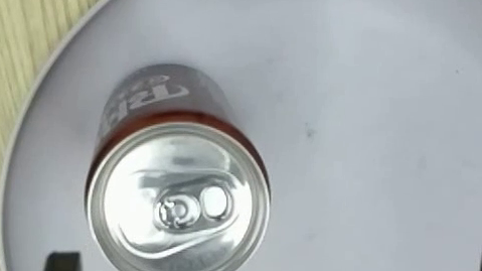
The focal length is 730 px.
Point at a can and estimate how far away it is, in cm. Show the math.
Location: (178, 181)
Edges: (90, 226), (244, 136)
Size in the image = √((244 − 90)² + (226 − 136)²) = 178 px
Actual size ≈ 5.3 cm
Distance = focal length × actual size / size in the image = 730 × 5.3 / 178 = 21.7 cm
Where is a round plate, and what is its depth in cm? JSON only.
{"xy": [383, 53], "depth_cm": 30.9}
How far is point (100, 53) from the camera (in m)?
0.300
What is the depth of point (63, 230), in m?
0.329
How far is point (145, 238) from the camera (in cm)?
22.2
